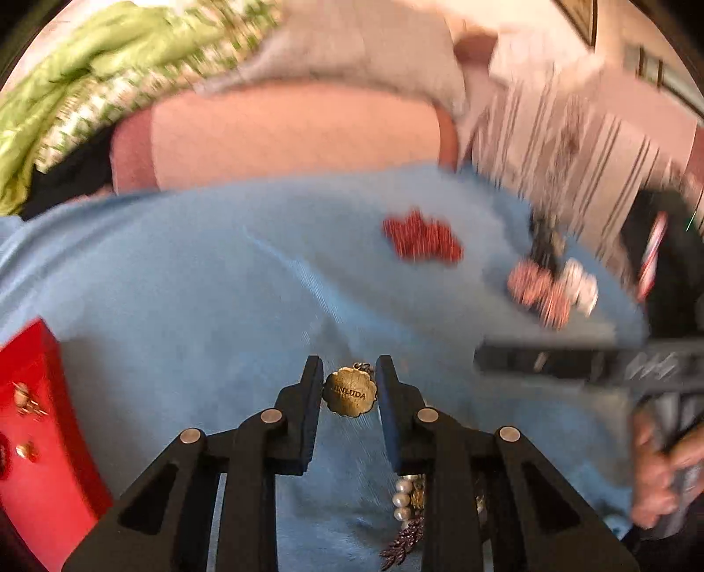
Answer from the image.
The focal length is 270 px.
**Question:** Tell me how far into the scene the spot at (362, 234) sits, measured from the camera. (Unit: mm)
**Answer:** Looks like 323mm.

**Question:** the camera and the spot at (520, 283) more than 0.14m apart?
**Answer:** Yes

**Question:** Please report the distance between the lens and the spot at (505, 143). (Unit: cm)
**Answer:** The spot at (505, 143) sits about 52.2cm away.

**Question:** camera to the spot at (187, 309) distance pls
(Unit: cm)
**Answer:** 20.0cm or so.

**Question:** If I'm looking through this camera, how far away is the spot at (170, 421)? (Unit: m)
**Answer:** Close to 0.133m.

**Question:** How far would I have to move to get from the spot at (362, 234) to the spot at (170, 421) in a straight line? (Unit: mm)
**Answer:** That's roughly 279mm.

